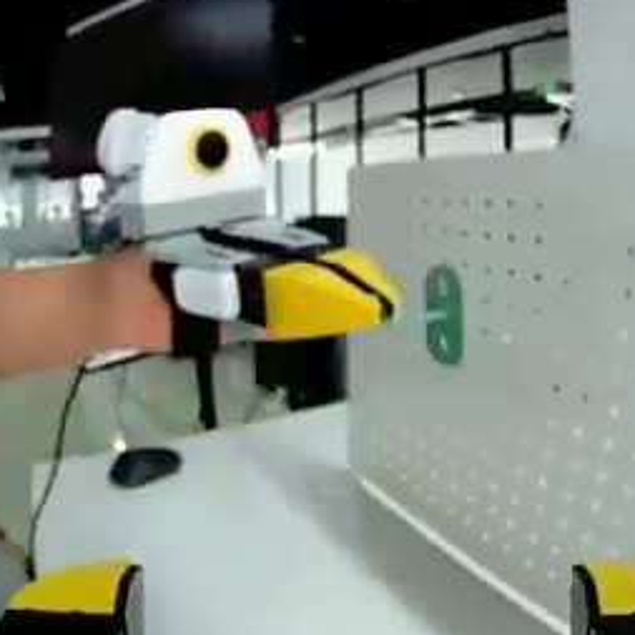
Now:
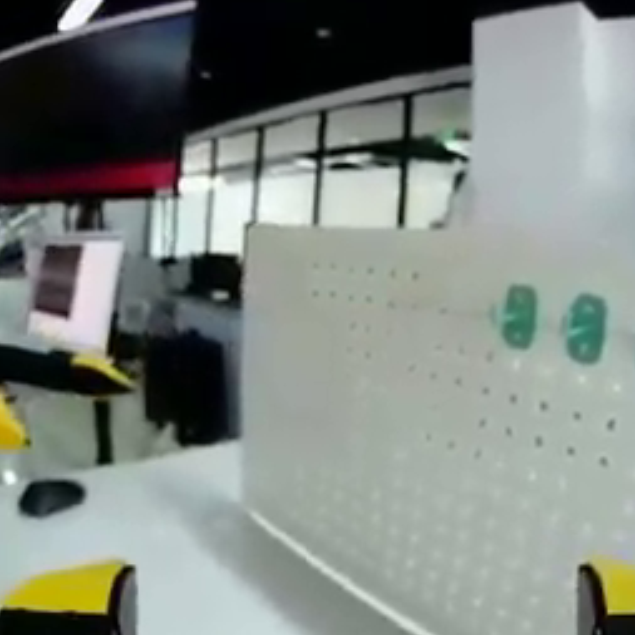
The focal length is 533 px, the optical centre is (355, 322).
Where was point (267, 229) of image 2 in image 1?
[370, 168]
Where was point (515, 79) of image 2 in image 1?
[612, 25]
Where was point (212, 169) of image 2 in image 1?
[312, 135]
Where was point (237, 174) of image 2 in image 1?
[338, 138]
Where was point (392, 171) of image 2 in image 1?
[496, 127]
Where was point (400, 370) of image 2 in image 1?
[522, 314]
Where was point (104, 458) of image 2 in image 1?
[207, 423]
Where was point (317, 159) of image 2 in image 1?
[419, 118]
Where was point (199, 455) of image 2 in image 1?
[305, 418]
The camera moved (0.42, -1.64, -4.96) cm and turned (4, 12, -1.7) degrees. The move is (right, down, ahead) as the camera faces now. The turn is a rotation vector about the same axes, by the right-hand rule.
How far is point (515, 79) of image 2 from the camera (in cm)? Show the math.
Same point in image 1: (612, 25)
Lens distortion: too large to triangulate
Depth by eye ≈ 268.6 cm
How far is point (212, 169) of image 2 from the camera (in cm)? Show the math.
Same point in image 1: (312, 135)
Lens distortion: too large to triangulate
Depth by eye ≈ 598.0 cm
